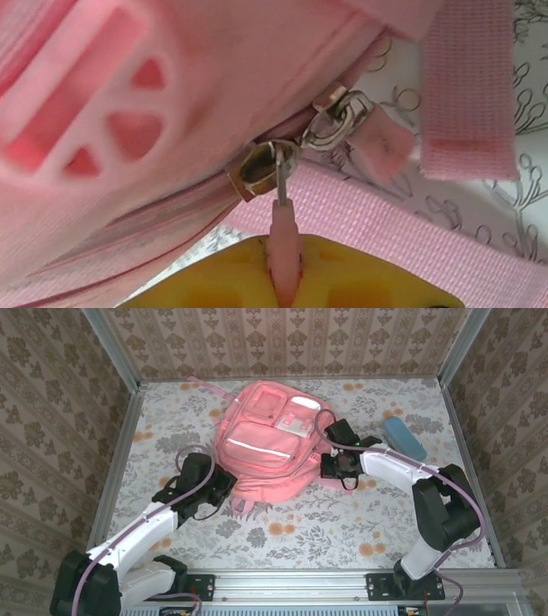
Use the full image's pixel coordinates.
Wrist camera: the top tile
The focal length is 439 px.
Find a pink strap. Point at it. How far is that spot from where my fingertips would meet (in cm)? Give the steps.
Where the fingertips would meet: pixel (285, 257), depth ≈ 9.3 cm
Pink strap: pixel (467, 81), depth ≈ 13.0 cm
Ahead = object depth − fingertip depth = 13.0 − 9.3 = 3.7 cm
Right of the fingertips ≈ 5.5 cm
Down from the fingertips ≈ -3.9 cm
Straight-line distance = √(ahead² + right² + down²) = √(3.7² + 5.5² + (-3.9)²) = 7.7 cm
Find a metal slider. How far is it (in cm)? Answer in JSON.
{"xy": [264, 169], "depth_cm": 9.1}
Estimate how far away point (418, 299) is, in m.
0.06
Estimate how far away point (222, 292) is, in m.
0.07
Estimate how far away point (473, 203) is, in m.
0.13
